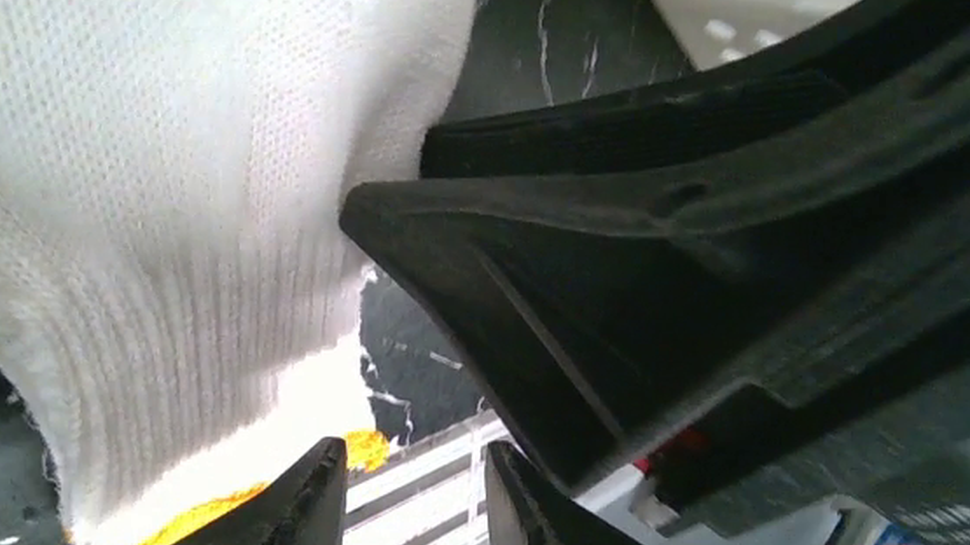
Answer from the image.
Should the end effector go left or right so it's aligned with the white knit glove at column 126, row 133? left
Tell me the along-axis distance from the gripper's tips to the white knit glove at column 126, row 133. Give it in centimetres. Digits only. 2.3
